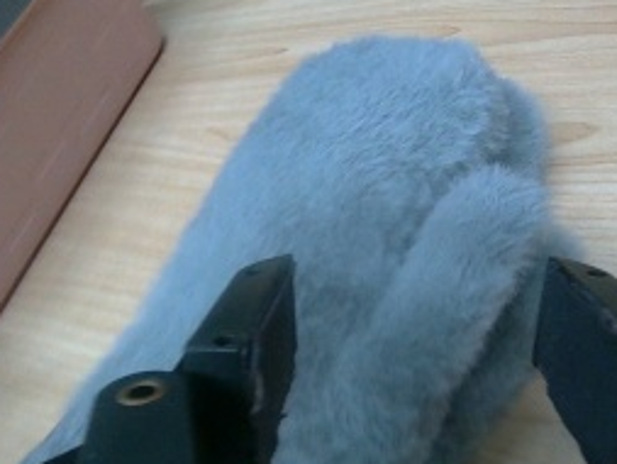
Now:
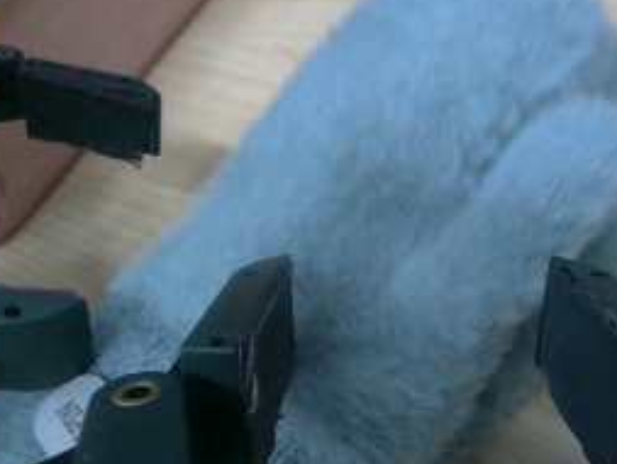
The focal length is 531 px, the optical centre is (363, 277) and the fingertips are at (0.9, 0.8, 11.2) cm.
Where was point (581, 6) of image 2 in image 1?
[473, 84]
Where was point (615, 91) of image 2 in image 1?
[513, 158]
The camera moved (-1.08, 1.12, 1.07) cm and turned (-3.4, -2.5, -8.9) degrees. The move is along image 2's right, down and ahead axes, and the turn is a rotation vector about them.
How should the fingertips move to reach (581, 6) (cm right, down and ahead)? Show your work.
Match in image 1: (473, 84)
Lens distortion: small
Corrected for the turn = (473, 84) rotated by (3.4, 2.5, 8.9) degrees = (532, 67)
Parallax in y = 67 − 6 = 61 px
Pixels from centre = 67 − 277 = -210 px
Depth = (focal length × move down − pixels from centre × move ahead) ÷ parallax = (531 × 1.12 − (-210) × 1.07) ÷ 61 = (594.72 − (-224.7)) ÷ 61 = 819.42 ÷ 61 = 13.4 cm
Right of the camera = (x − centre x) × depth ÷ focal length = (581 − 363) × 13.4 ÷ 531 = 5.5 cm
Down from the camera = (y − centre y) × depth ÷ focal length = (6 − 277) × 13.4 ÷ 531 = -6.8 cm
From the fingertips = (right, down, depth) − fingertips = (5.5, -6.8, 13.4) − (0.9, 0.8, 11.2) = (4.6, -7.6, 2.2) cm
If I closed now, would that point be between the fingertips? no
